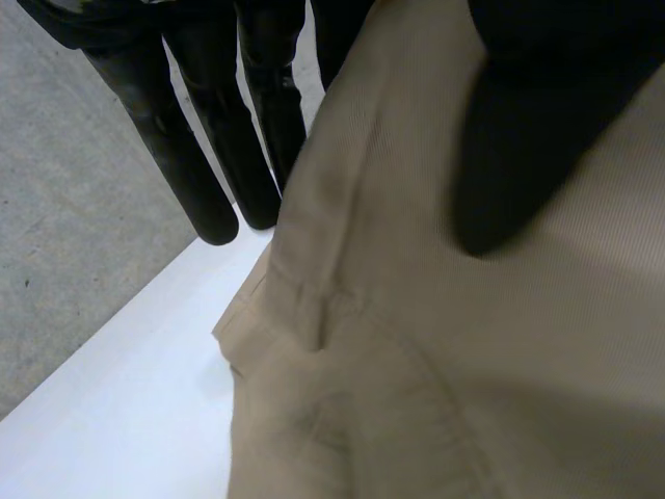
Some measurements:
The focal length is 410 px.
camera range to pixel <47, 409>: 437 mm
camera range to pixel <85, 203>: 514 mm
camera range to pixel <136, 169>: 544 mm
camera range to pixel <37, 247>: 489 mm
